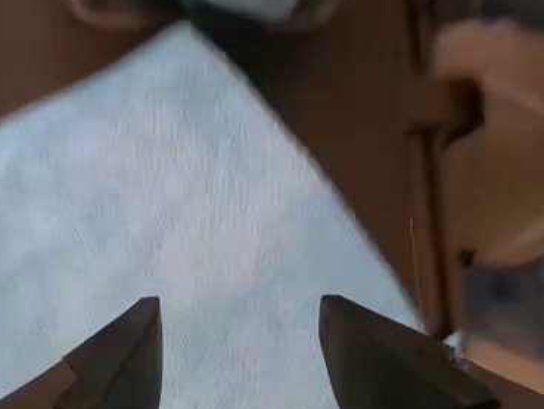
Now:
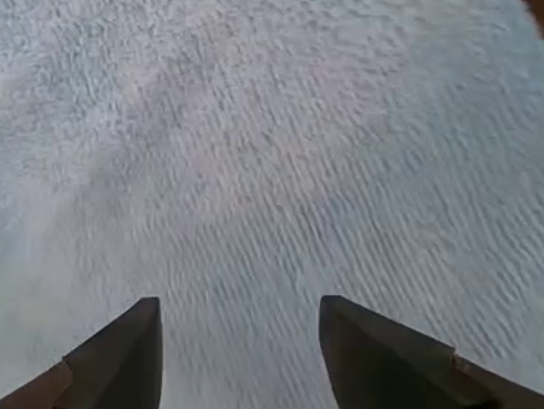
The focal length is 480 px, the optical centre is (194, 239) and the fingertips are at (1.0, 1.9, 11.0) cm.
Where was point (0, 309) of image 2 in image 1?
[47, 356]
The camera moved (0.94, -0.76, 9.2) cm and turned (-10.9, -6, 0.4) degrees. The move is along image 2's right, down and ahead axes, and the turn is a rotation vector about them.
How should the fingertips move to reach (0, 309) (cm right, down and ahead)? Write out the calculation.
In image 1: (47, 356)
Lens distortion: small
Without the rotation = (47, 356) rotated by (10.9, 6, -0.4) degrees = (104, 261)
Shift in x = 104 - 0 = 104 px
Pixels from centre = 104 - 194 = -90 px
Depth = (focal length · move right - pixels from centre · move ahead) / shift = (480 · 0.94 - (-90) · 9.2) / 104 = (451.2 - (-828)) / 104 = 1279.2 / 104 = 12.3 cm
Right of the camera = (x - centre x) · depth / focal length = (0 - 194) · 12.3 / 480 = -5.0 cm
Down from the camera = (y - centre y) · depth / focal length = (309 - 239) · 12.3 / 480 = 1.8 cm
Offset = (right, down, depth) - fingertips = (-5.0, 1.8, 12.3) - (1.0, 1.9, 11.0) = (-6.0, -0.1, 1.3) cm
Is that point where the fingertips would close? no
